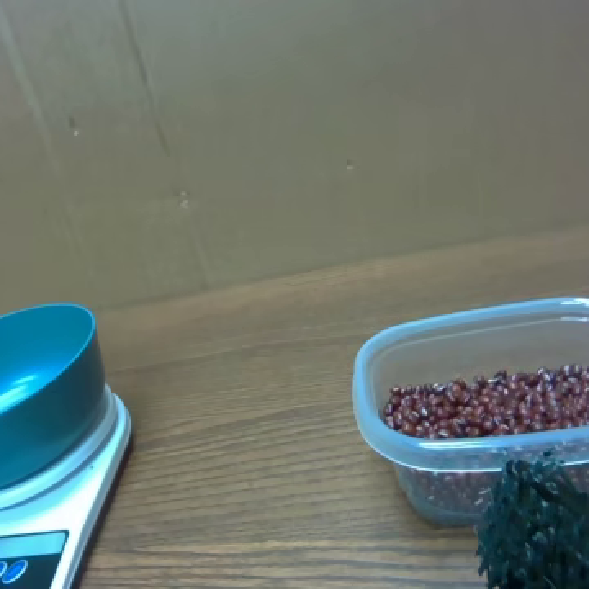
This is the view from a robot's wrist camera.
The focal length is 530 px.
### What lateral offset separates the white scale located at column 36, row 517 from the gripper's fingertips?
Looks like 13.1 cm to the left.

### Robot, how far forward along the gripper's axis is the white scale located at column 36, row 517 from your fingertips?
Roughly 17.8 cm.

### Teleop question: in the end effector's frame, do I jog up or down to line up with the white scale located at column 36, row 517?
Move down.

